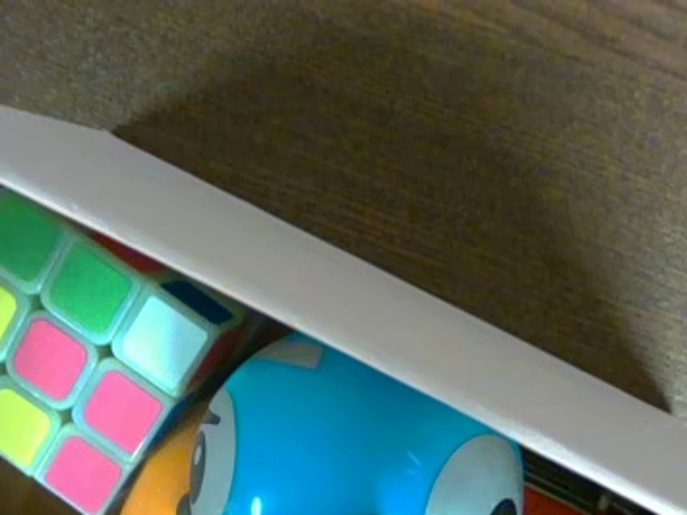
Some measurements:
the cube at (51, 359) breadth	1.9 centimetres
